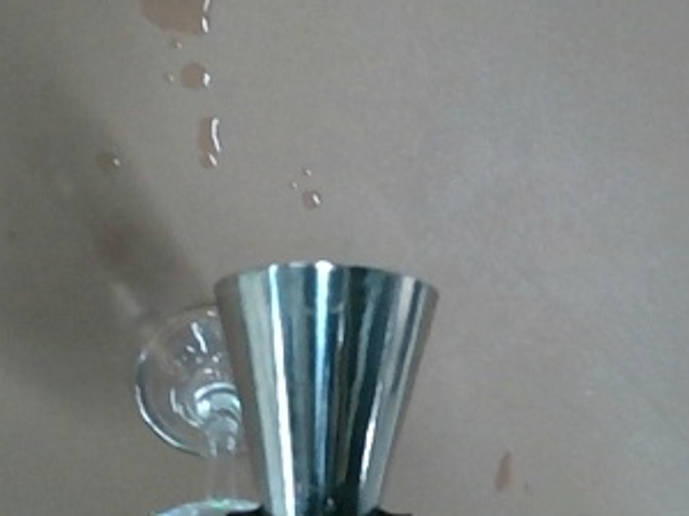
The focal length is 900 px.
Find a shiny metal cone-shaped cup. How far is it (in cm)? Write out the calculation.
Pixel: (328, 337)
Edge pixels: (319, 264), (373, 514)
Size in the image = √((373 − 319)² + (514 − 264)²) = 256 px
True size ≈ 4.5 cm
Depth = focal length × true size ÷ size in the image = 900 × 4.5 ÷ 256 = 15.8 cm
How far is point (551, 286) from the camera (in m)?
0.359
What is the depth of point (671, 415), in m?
0.394
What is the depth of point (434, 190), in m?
0.335
